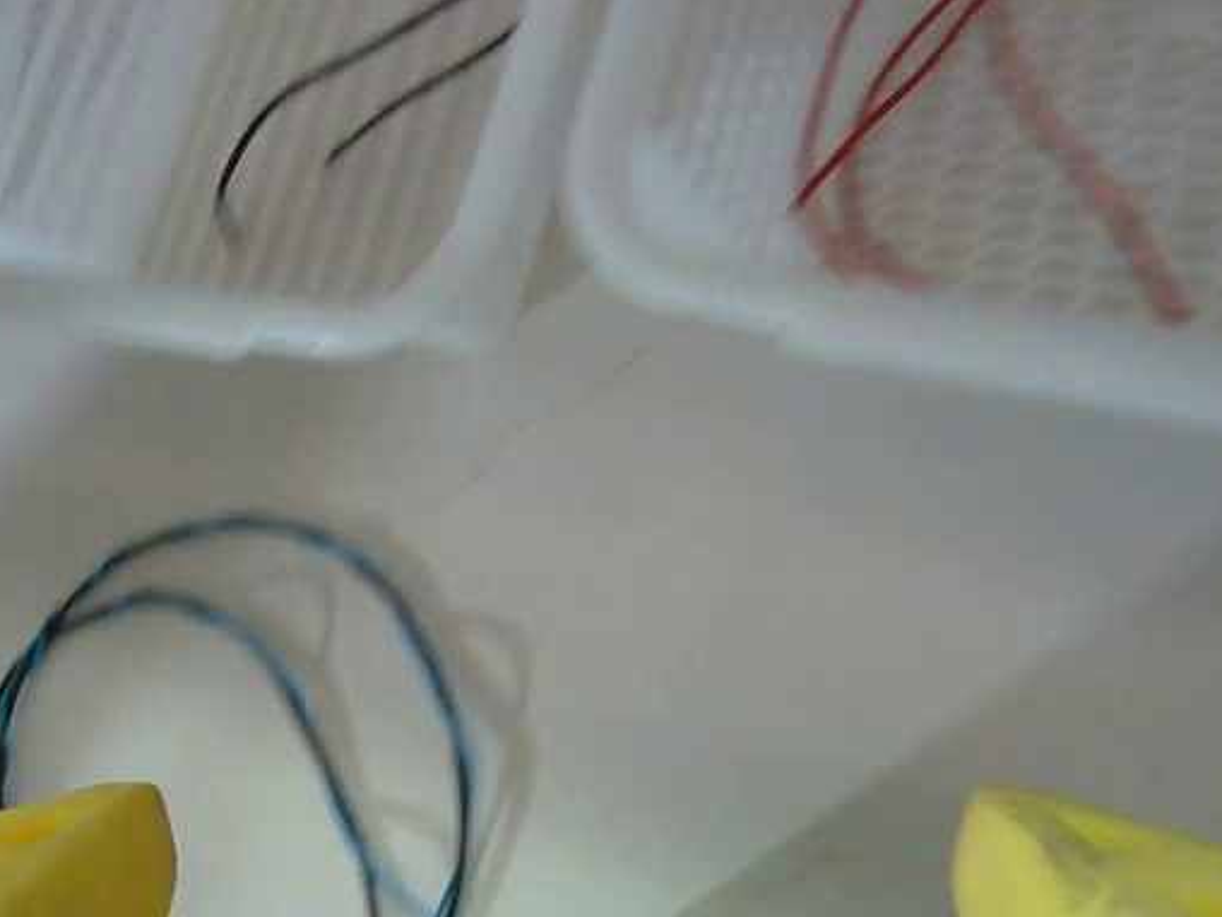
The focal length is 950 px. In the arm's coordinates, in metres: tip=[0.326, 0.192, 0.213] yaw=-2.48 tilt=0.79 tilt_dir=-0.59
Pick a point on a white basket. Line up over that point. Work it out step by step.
White basket: pixel (44, 97)
Spot straight below the gripper: (762, 787)
Offset right in the image ≈ -0.262 m
Offset up in the image ≈ 0.258 m
Image right, in the arm's axes = (cos(yaw), sin(yaw)) = (cos(-2.48), sin(-2.48)) = (-0.789, -0.614)
Image up, in the arm's axes = (-sin(yaw), cos(yaw)) = (0.614, -0.789)
Move = offset right × image right + offset up × image up = -0.262 × (-0.789, -0.614) + 0.258 × (0.614, -0.789) = (0.365, -0.043) m
Target = tip + move = (0.326, 0.192) + (0.365, -0.043) = (0.691, 0.149) m
Length of the move = √(0.365² + (-0.043)²) = 0.368 m
Lined up before moving (within 0.02 m)? 0.368 ≥ 0.02, so no
